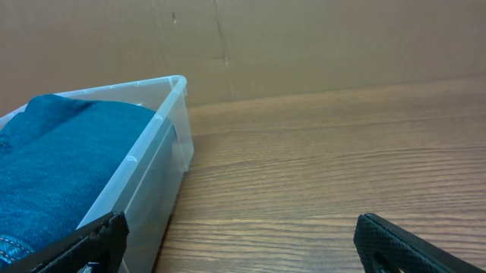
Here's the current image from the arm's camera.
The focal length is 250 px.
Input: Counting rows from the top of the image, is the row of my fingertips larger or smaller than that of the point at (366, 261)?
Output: Smaller
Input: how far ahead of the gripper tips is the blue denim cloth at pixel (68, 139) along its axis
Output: 7.3 inches
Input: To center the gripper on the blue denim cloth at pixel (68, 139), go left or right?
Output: Left
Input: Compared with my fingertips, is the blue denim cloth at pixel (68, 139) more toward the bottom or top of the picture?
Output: Top
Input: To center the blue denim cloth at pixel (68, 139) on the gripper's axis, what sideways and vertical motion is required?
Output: Left: 8.0 inches and down: 2.1 inches
